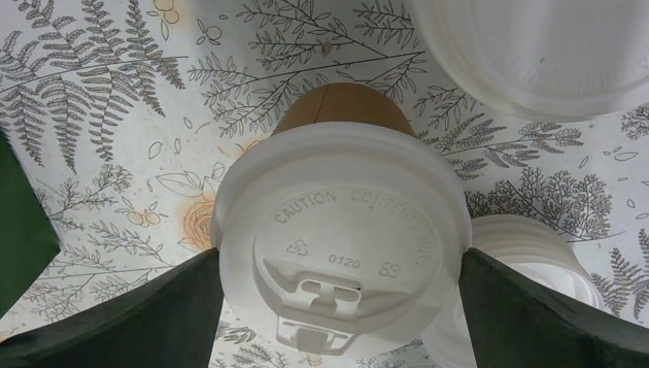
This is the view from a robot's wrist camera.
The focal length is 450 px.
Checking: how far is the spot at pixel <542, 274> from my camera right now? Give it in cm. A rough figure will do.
approx. 21 cm

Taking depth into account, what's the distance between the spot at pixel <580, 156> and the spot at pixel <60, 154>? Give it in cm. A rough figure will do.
approx. 28 cm

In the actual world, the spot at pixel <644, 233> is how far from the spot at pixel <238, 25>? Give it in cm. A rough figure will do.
approx. 25 cm

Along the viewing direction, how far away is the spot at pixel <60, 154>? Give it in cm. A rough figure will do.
approx. 25 cm

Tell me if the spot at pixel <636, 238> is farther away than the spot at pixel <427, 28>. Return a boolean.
true

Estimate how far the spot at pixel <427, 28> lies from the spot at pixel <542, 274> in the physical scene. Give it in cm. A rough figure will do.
approx. 16 cm

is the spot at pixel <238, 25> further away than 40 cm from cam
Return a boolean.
false

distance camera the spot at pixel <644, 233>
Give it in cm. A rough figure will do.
approx. 25 cm

